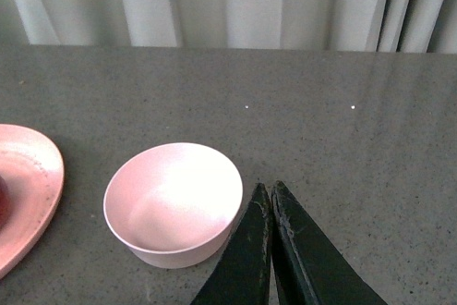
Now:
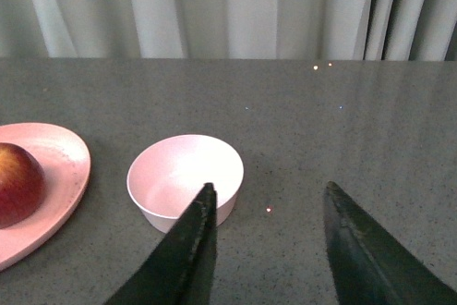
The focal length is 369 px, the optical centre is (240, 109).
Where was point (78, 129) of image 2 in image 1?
[56, 130]
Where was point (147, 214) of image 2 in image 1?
[123, 242]
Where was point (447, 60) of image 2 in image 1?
out of view
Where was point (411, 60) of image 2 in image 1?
[430, 52]
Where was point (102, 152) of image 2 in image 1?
[80, 159]
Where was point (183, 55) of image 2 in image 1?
[177, 44]
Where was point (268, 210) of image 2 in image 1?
hidden
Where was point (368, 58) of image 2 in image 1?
[382, 49]
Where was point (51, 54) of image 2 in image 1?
[31, 41]
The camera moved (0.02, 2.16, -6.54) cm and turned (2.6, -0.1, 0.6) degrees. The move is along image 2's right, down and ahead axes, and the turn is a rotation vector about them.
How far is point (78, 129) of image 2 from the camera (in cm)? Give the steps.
In image 1: (56, 130)
Lens distortion: small
Corrected for the turn = (56, 130) rotated by (-2.6, 0.1, -0.6) degrees = (56, 149)
Disparity in x = 56 - 78 = -22 px
Pixels from centre = 56 - 240 = -184 px
Depth = (focal length * move right - pixels from centre * move ahead) / disparity = (369 * 0.02 - (-184) * (-6.54)) / (-22) = (7.38 - 1203.36) / (-22) = -1195.98 / (-22) = 54.4 cm
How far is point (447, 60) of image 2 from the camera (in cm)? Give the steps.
In image 1: out of view, so can't triangulate
Depth by eye: about 73.3 cm
